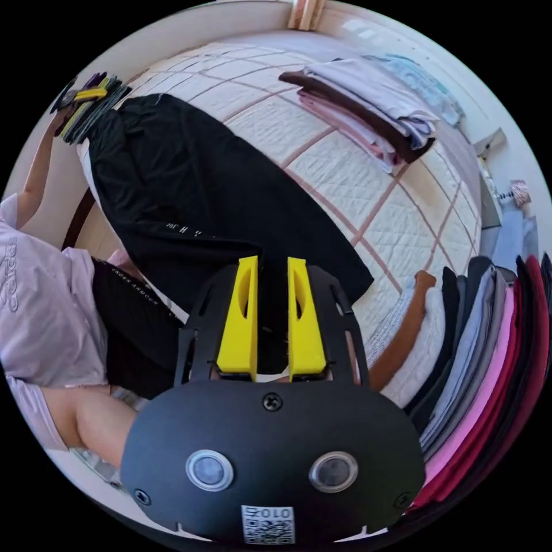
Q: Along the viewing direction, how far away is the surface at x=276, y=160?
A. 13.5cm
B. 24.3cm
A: B
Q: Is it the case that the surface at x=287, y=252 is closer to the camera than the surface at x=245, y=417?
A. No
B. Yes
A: A
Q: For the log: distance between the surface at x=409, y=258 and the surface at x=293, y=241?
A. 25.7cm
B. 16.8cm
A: A
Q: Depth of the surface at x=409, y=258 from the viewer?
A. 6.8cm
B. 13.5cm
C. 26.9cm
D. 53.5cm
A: C
